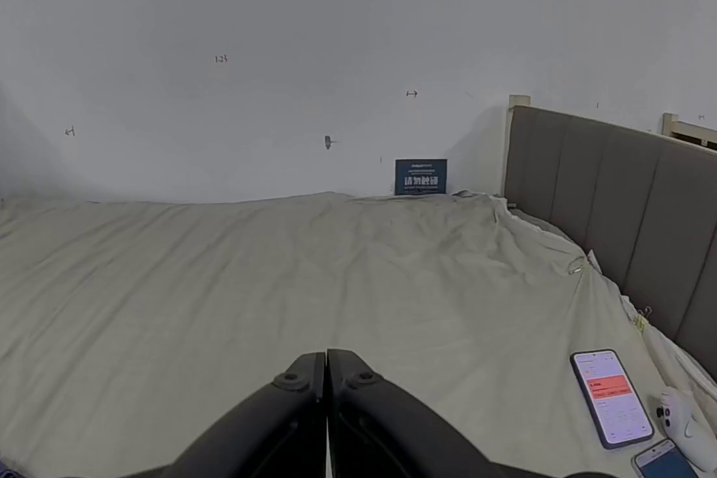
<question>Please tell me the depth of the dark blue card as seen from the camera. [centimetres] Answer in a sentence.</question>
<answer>The camera sees the dark blue card at a depth of 121.9 cm.</answer>
